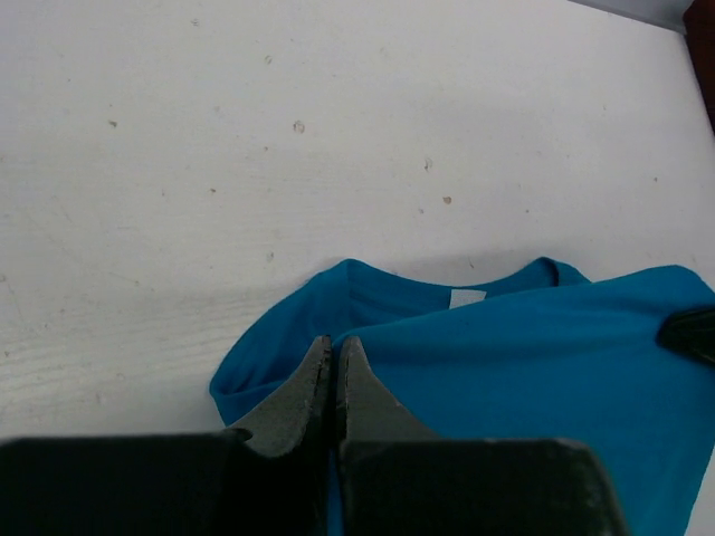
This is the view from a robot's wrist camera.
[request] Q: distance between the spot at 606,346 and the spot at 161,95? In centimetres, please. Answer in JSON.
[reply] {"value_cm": 25.0}
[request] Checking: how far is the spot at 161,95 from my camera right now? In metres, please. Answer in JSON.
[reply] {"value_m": 0.230}
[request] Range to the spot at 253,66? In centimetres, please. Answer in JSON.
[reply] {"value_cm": 25.6}
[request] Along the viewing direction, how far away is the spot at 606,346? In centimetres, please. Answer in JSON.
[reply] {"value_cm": 18.4}
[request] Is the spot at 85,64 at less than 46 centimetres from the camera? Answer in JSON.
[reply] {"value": true}
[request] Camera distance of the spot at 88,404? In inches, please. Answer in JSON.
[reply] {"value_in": 7.3}
